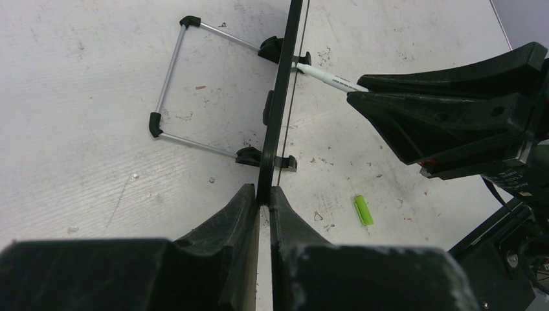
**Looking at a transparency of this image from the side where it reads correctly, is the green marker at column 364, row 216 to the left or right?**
right

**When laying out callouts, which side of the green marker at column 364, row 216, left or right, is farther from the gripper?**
right

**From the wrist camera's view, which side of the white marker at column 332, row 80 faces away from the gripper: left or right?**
right

